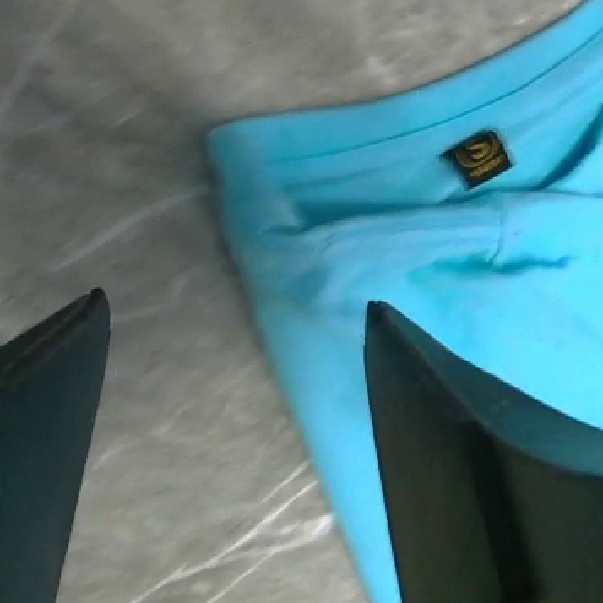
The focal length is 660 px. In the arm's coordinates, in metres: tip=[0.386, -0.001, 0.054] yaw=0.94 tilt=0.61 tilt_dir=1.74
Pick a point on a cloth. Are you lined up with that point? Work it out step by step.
Cloth: pixel (588, 274)
Where the gripper would land, going straight down: (175, 240)
Offset right in the picture ≈ 0.165 m
Offset up in the picture ≈ -0.044 m
Picture right, in the arm's axes = (cos(yaw), sin(yaw)) = (cos(0.94), sin(0.94)) = (0.590, 0.808)
Picture up, in the arm's axes = (-sin(yaw), cos(yaw)) = (-0.808, 0.590)
Move = offset right × picture right + offset up × picture up = 0.165 × (0.590, 0.808) + (-0.044) × (-0.808, 0.590) = (0.133, 0.107) m
Target = tip + move = (0.386, -0.001) + (0.133, 0.107) = (0.519, 0.106) m
Length of the move = √(0.133² + 0.107²) = 0.171 m
Lined up (within 0.02 m)? 0.171 ≥ 0.02, so no
